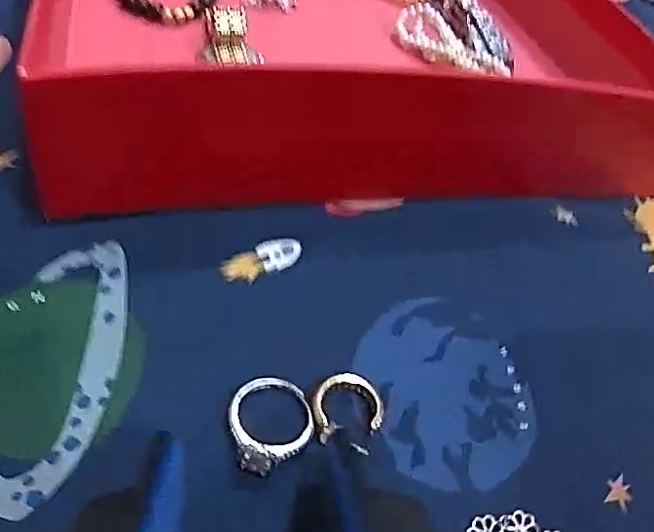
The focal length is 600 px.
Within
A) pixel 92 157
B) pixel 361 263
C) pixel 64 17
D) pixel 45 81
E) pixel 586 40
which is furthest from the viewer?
pixel 586 40

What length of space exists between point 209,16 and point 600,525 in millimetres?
221

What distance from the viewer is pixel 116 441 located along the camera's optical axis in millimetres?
123

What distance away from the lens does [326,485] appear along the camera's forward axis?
12.8 centimetres

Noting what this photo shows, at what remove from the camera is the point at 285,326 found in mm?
150

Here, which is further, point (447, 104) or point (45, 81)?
point (447, 104)

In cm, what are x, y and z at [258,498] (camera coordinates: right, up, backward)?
(-1.4, -5.1, -12.3)

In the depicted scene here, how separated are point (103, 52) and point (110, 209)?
93 mm

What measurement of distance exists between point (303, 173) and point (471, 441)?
0.279 feet

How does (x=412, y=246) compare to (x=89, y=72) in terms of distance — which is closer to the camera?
(x=89, y=72)

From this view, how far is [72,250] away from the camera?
15.1 cm

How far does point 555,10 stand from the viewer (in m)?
0.28

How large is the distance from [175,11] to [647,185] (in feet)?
0.69

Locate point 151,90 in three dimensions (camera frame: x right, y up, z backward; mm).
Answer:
(-40, 41, -131)

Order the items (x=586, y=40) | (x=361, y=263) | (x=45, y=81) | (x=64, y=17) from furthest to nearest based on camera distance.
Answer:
(x=586, y=40)
(x=64, y=17)
(x=361, y=263)
(x=45, y=81)

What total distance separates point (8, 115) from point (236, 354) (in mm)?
123

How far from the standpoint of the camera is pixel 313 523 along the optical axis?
122 mm

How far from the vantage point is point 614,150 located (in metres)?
0.20

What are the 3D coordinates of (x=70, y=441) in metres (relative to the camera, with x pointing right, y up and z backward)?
(-0.056, -0.039, -0.120)

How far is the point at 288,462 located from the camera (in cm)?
13.0

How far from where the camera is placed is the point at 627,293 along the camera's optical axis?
0.611 feet

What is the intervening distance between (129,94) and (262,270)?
56 mm

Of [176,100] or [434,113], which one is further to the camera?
[434,113]
